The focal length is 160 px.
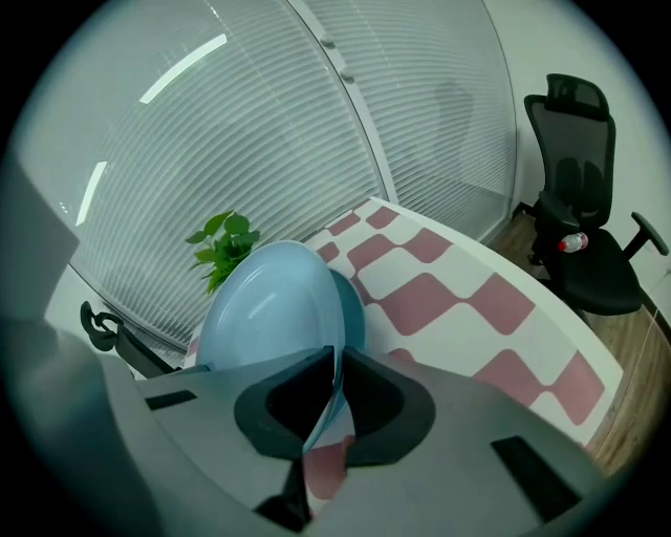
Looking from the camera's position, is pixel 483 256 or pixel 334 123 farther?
pixel 334 123

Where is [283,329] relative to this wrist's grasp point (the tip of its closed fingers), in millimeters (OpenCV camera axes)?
(-60, 20, 73)

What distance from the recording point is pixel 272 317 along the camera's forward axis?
0.637 feet

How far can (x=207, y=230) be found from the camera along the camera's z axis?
0.278m

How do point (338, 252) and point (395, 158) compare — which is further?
point (395, 158)

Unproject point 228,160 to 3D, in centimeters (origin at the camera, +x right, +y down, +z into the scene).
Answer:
(-26.5, -26.1, 28.7)

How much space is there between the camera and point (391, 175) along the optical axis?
420mm

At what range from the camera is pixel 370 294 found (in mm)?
230

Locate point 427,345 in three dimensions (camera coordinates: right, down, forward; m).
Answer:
(0.098, 0.083, 0.150)

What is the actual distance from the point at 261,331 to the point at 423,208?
643 millimetres

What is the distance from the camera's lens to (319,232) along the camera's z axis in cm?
43.8

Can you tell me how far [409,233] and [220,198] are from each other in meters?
0.450

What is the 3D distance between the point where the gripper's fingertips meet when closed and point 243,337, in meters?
0.159

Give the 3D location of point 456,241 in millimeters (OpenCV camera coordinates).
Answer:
(184, -44, 210)

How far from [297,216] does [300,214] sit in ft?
0.035

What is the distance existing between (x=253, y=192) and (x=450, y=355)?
49.4 cm

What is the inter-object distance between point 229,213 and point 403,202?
522 mm

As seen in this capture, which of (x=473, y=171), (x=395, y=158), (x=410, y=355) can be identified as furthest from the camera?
(x=473, y=171)

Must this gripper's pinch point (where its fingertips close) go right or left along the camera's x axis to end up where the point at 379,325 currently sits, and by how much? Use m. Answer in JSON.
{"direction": "right", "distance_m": 0.059}

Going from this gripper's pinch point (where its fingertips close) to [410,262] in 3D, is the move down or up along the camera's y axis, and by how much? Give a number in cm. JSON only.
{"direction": "up", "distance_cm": 6.4}

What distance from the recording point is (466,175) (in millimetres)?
523

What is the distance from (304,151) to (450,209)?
0.646m

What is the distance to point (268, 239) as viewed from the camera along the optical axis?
43.5 cm

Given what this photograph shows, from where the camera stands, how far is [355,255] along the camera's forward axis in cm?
30.1

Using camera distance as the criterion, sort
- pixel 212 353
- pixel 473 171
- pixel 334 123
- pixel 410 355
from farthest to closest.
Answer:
pixel 473 171 → pixel 334 123 → pixel 212 353 → pixel 410 355

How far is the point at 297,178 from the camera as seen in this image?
373 millimetres

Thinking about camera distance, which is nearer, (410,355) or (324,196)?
(410,355)
